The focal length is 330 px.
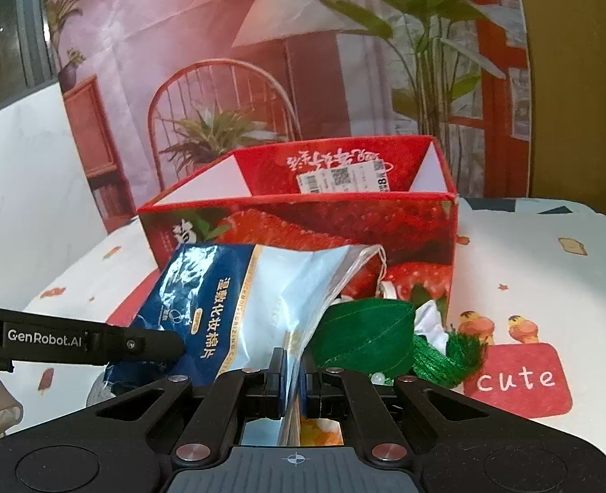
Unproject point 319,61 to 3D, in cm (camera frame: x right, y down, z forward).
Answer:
(3.6, -38.6, 62.1)

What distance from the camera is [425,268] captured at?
0.261 m

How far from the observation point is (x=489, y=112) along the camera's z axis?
568mm

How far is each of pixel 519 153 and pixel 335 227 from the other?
1.863 ft

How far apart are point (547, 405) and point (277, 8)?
77.2 centimetres

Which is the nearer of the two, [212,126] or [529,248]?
[529,248]

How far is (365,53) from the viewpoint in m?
0.589

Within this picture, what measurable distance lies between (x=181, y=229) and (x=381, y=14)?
57.0 cm

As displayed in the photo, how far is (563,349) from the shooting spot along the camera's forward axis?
8.80 inches

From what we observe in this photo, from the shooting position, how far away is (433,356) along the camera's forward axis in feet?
0.740

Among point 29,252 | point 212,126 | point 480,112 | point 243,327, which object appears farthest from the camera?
point 29,252

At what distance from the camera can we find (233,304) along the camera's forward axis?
0.591 ft

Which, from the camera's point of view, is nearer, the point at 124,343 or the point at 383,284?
the point at 124,343

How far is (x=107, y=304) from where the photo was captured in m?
0.415

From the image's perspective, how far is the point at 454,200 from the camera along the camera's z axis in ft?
0.740

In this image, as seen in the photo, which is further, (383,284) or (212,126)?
(212,126)

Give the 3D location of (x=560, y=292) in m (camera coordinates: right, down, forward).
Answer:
(0.287, 0.043, 0.289)

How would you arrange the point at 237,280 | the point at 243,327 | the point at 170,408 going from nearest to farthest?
the point at 170,408
the point at 243,327
the point at 237,280

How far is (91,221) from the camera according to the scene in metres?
1.127

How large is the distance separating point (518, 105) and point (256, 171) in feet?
1.784

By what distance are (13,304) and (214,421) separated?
144.3 cm

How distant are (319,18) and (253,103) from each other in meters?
0.244

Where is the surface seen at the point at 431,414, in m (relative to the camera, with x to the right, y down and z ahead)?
(0.030, 0.038, 0.065)
